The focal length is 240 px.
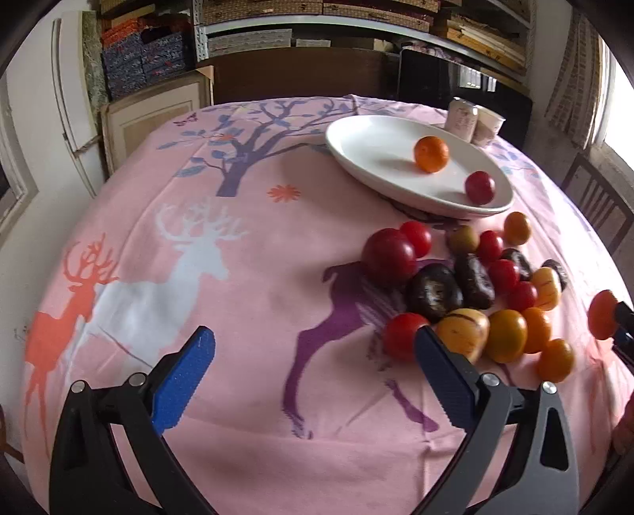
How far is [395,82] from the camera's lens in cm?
89.5

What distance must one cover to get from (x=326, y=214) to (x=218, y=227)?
9.9 cm

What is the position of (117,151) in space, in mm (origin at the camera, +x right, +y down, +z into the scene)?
(-1015, -564, 854)

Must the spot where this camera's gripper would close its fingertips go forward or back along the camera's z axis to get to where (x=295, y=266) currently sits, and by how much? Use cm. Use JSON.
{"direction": "forward", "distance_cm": 5.3}

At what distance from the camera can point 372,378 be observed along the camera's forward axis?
0.428 feet

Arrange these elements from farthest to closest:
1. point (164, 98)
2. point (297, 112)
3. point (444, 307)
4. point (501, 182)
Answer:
point (164, 98), point (297, 112), point (501, 182), point (444, 307)

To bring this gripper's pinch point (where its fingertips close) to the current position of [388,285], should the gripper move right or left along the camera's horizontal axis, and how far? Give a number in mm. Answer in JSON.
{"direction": "right", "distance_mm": 51}

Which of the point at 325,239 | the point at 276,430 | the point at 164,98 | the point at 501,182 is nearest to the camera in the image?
the point at 276,430

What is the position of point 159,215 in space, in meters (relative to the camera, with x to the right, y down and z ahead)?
(-0.160, -0.047, 0.213)

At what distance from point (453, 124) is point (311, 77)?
2.655 feet

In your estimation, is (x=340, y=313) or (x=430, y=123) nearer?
(x=340, y=313)

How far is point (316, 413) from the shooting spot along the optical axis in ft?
0.382

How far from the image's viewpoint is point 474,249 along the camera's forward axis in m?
0.179

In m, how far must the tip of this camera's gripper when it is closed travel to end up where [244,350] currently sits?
0.048

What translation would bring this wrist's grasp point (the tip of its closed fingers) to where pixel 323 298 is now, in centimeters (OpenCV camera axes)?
(0.7, -0.9, 3.5)

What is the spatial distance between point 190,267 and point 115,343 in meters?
0.089

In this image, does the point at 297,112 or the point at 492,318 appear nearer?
the point at 492,318

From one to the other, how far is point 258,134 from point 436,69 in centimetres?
256.4

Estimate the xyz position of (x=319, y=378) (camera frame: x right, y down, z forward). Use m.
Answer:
(0.003, 0.068, 0.131)

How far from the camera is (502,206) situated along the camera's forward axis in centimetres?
20.5

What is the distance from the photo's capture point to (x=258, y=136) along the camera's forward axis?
0.337 m

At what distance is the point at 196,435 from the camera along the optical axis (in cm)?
10.0

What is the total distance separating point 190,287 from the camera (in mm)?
166

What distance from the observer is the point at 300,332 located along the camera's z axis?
0.491ft

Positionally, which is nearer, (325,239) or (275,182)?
(325,239)

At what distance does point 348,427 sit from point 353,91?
122.5cm

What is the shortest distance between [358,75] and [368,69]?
5.9cm
